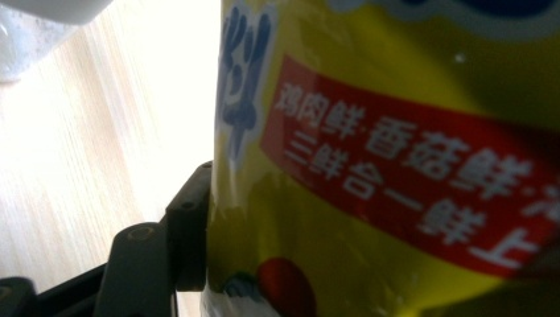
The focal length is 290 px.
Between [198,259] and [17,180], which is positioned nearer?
[198,259]

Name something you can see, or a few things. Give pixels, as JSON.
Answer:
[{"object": "pouch", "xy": [398, 164]}]

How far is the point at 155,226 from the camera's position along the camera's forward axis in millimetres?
80

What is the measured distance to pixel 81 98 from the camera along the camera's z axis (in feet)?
0.626

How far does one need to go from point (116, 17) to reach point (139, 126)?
100 millimetres

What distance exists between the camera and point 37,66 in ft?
0.567

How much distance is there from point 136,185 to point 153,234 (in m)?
0.146

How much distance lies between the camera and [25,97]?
16.1 centimetres

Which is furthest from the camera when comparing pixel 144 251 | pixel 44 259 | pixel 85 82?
pixel 85 82

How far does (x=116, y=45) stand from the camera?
23.5 centimetres

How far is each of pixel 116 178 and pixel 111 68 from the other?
0.299 feet

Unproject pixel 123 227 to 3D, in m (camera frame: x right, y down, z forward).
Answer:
(-0.101, 0.045, 0.186)

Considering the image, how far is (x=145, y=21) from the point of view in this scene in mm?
276

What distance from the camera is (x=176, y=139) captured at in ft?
0.849

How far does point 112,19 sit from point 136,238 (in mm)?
238

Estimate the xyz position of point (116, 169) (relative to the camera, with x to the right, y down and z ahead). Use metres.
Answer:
(-0.111, 0.008, 0.196)

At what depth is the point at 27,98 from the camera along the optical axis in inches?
6.37

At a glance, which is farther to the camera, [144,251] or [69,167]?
[69,167]
